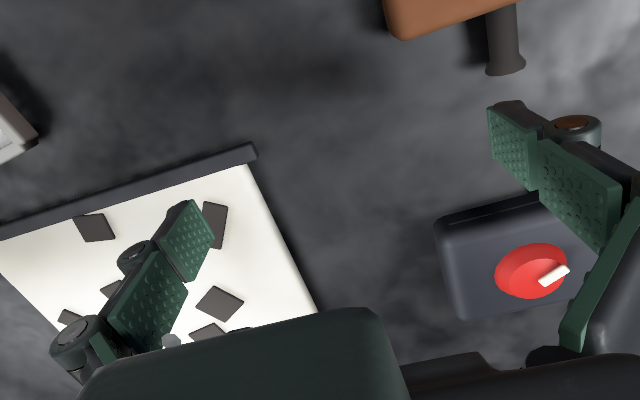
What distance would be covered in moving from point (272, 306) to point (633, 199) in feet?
0.832

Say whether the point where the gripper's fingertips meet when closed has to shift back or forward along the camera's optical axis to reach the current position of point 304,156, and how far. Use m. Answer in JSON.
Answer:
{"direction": "forward", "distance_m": 0.068}

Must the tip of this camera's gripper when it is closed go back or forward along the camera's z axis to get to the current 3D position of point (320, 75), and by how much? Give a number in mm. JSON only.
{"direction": "forward", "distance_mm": 42}

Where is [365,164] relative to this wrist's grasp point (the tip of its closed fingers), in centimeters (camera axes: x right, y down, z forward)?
(2.2, -1.3, 7.0)

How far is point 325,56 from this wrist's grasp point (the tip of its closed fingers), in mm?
81

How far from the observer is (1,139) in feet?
0.748

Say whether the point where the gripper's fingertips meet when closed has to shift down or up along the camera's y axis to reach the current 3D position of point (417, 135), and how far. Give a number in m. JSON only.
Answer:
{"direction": "up", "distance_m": 0.031}

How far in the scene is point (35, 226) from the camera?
0.259m

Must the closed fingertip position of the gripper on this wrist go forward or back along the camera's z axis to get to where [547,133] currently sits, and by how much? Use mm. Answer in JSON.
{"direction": "back", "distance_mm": 52}

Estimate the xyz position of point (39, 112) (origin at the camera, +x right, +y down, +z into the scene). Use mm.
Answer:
(-174, -54, 227)

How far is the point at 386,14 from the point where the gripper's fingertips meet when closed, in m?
0.087

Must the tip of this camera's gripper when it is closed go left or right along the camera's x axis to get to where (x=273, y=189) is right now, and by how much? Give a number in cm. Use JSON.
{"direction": "left", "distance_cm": 4.0}

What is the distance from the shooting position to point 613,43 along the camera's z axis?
8.00 inches

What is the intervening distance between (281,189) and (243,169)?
3.1 centimetres

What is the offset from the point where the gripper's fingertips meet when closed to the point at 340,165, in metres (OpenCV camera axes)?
(0.006, -0.013, 0.071)

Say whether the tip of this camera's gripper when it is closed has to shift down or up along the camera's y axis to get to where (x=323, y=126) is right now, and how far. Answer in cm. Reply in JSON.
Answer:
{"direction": "up", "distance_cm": 3.6}

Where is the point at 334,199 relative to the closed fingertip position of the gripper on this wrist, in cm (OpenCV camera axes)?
(0.2, 1.0, 8.4)

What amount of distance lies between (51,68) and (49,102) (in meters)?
0.022

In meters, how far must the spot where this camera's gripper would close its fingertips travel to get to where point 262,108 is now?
0.082

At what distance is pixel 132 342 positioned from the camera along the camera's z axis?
12.1 cm
